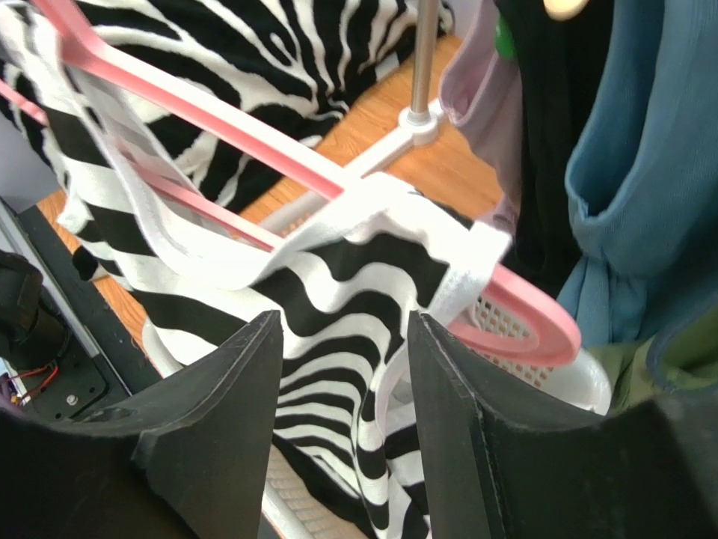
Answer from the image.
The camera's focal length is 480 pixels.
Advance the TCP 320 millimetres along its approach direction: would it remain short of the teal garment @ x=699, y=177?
no
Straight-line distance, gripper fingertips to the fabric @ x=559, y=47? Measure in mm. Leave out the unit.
225
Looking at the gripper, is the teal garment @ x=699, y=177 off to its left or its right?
right
